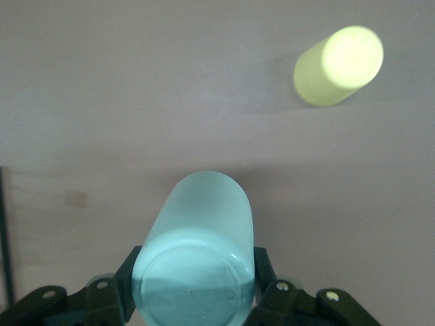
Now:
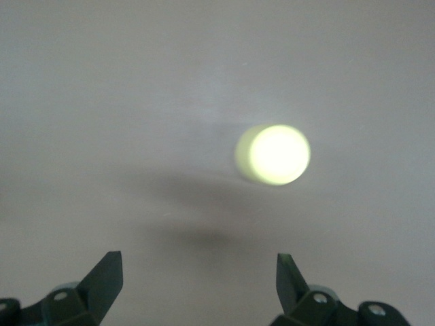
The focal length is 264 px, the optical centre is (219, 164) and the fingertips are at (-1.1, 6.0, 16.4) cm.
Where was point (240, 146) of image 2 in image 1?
[301, 71]
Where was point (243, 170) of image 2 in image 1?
[308, 95]
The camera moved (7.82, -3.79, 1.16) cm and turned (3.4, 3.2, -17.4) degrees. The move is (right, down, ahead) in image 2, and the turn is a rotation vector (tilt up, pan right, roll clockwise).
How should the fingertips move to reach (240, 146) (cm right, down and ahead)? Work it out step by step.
Match in image 1: (301, 71)
Lens distortion: small
Without the rotation = (301, 71) rotated by (-3.4, -3.2, 17.4) degrees = (305, 115)
Shift in x = 305 - 240 = 65 px
Pixels from centre = 305 - 219 = 86 px
Depth = (focal length * move right - pixels from centre * move ahead) / shift = (264 * 7.82 - 86 * 1.16) / 65 = (2064.48 - 99.76) / 65 = 1964.72 / 65 = 30.2 cm
Right of the camera = (x - centre x) * depth / focal length = (240 - 219) * 30.2 / 264 = 2.4 cm
Down from the camera = (y - centre y) * depth / focal length = (146 - 164) * 30.2 / 264 = -2.1 cm
Offset = (right, down, depth) - fingertips = (2.4, -2.1, 30.2) - (-1.1, 6.0, 16.4) = (3.5, -8.1, 13.8) cm
Would the fingertips close on that exact spot? no
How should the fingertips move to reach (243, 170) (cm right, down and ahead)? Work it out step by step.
Match in image 1: (308, 95)
Lens distortion: small
Without the rotation = (308, 95) rotated by (-3.4, -3.2, 17.4) degrees = (305, 139)
Shift in x = 305 - 243 = 62 px
Pixels from centre = 305 - 219 = 86 px
Depth = (focal length * move right - pixels from centre * move ahead) / shift = (264 * 7.82 - 86 * 1.16) / 62 = (2064.48 - 99.76) / 62 = 1964.72 / 62 = 31.7 cm
Right of the camera = (x - centre x) * depth / focal length = (243 - 219) * 31.7 / 264 = 2.9 cm
Down from the camera = (y - centre y) * depth / focal length = (170 - 164) * 31.7 / 264 = 0.7 cm
Offset = (right, down, depth) - fingertips = (2.9, 0.7, 31.7) - (-1.1, 6.0, 16.4) = (4.0, -5.3, 15.3) cm
Would the fingertips close on that exact spot? no
